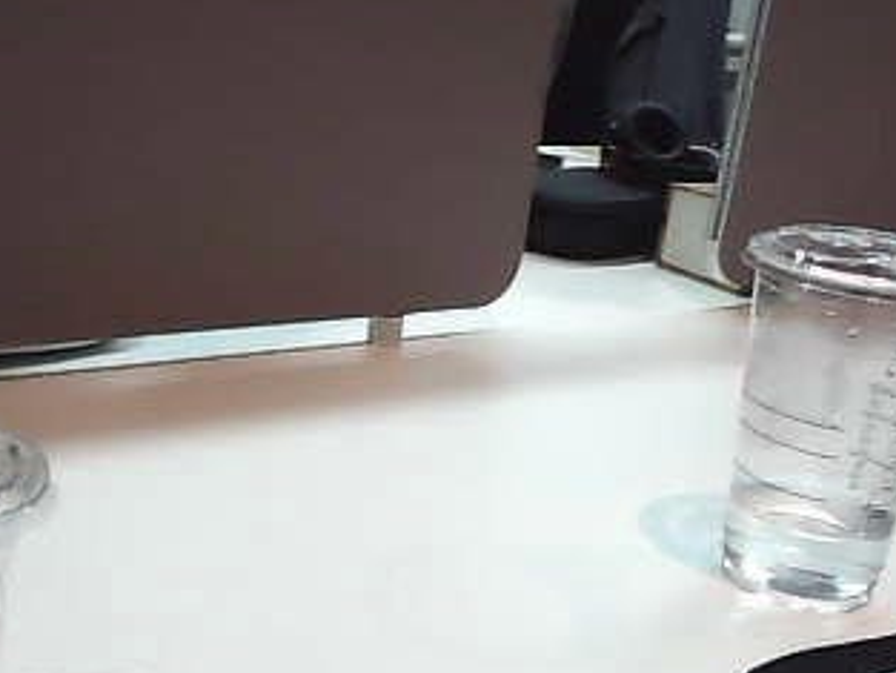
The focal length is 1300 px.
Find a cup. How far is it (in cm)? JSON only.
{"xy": [865, 313], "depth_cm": 49.8}
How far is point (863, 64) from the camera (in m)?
1.000
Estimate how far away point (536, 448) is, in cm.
71.7
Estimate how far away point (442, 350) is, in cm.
87.3
